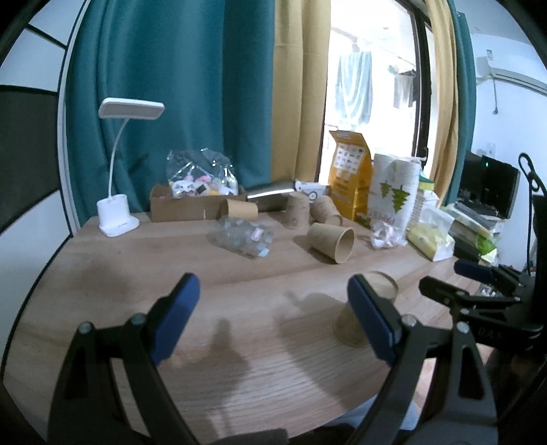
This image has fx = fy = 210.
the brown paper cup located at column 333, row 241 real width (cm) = 5.9
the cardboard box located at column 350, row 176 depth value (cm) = 58.0
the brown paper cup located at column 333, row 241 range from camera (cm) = 38.1
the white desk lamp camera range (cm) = 42.2
